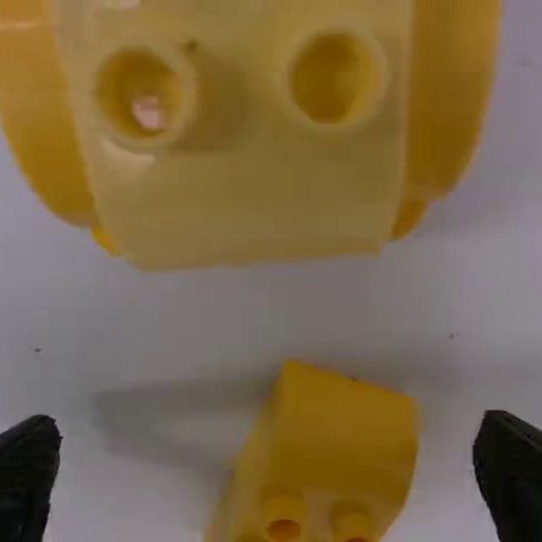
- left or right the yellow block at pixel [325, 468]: Right
